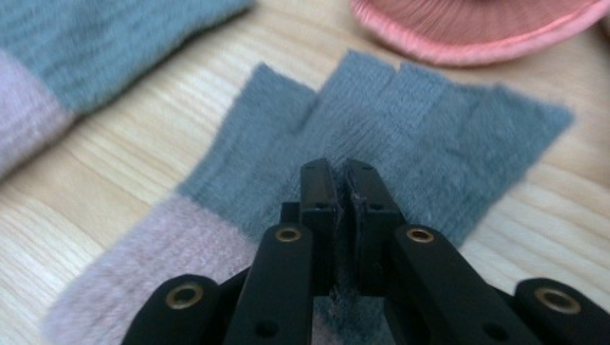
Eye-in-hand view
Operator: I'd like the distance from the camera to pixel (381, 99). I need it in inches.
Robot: Roughly 5 in.
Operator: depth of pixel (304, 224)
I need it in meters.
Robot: I'd say 0.07 m.
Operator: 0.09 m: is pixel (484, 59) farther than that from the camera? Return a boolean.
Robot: true
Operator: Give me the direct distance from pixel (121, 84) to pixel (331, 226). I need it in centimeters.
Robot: 12 cm or so.
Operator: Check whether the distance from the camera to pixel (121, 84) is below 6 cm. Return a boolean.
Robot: false
